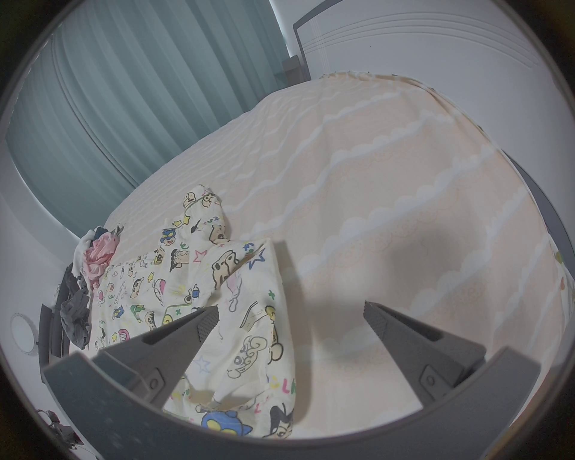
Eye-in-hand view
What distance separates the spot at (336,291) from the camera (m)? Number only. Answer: 0.113
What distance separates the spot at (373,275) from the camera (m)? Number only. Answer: 0.105
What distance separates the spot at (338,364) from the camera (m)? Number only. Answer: 0.087
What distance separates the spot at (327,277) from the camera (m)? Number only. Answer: 0.123
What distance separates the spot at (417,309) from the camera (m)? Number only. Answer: 0.083
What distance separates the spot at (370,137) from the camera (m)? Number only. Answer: 0.151
